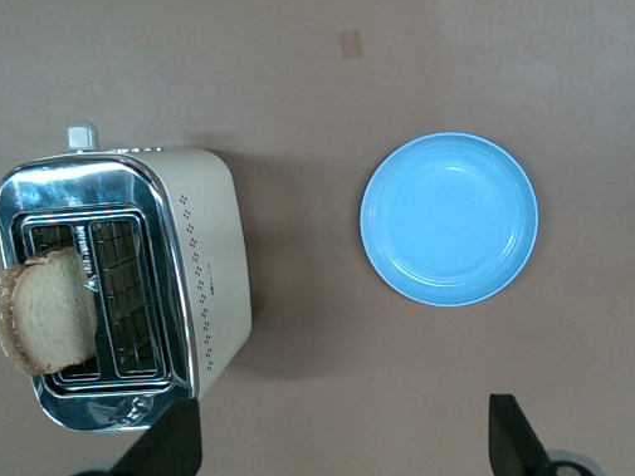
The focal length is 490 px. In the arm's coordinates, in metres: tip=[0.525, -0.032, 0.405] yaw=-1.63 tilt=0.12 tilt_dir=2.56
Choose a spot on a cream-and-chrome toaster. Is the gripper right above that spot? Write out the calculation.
Cream-and-chrome toaster: at (150, 216)
Where the gripper would land: (390, 209)
Gap right in the image: about -0.190 m
Gap up in the image: about 0.024 m
Image right, in the arm's axes = (cos(yaw), sin(yaw)) = (cos(-1.63), sin(-1.63)) = (-0.059, -0.998)
Image up, in the arm's axes = (-sin(yaw), cos(yaw)) = (0.998, -0.059)
Move = gap right * image right + gap up * image up = -0.190 * (-0.059, -0.998) + 0.024 * (0.998, -0.059) = (0.035, 0.188) m
Goal = tip + move = (0.525, -0.032) + (0.035, 0.188) = (0.560, 0.156) m
Length of the move = sqrt(0.035^2 + 0.188^2) = 0.191 m
Lined up (within 0.02 m)? 0.191 >= 0.02, so no
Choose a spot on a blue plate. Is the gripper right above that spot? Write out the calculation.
Blue plate: at (448, 209)
Where the gripper would land: (390, 209)
Gap right in the image: about 0.066 m
Gap up in the image: about -0.001 m
Image right, in the arm's axes = (cos(yaw), sin(yaw)) = (cos(-1.63), sin(-1.63)) = (-0.059, -0.998)
Image up, in the arm's axes = (-sin(yaw), cos(yaw)) = (0.998, -0.059)
Move = gap right * image right + gap up * image up = 0.066 * (-0.059, -0.998) + (-0.001) * (0.998, -0.059) = (-0.005, -0.066) m
Goal = tip + move = (0.525, -0.032) + (-0.005, -0.066) = (0.520, -0.098) m
Length of the move = sqrt((-0.005)^2 + (-0.066)^2) = 0.066 m
Lined up (within 0.02 m)? 0.066 >= 0.02, so no
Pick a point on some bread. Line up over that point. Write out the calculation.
Bread: at (45, 319)
Where the gripper would land: (390, 209)
Gap right in the image: about -0.273 m
Gap up in the image: about -0.056 m
Image right, in the arm's axes = (cos(yaw), sin(yaw)) = (cos(-1.63), sin(-1.63)) = (-0.059, -0.998)
Image up, in the arm's axes = (-sin(yaw), cos(yaw)) = (0.998, -0.059)
Move = gap right * image right + gap up * image up = -0.273 * (-0.059, -0.998) + (-0.056) * (0.998, -0.059) = (-0.040, 0.276) m
Goal = tip + move = (0.525, -0.032) + (-0.040, 0.276) = (0.485, 0.244) m
Length of the move = sqrt((-0.040)^2 + 0.276^2) = 0.279 m
Lined up before moving (within 0.02 m)? 0.279 >= 0.02, so no
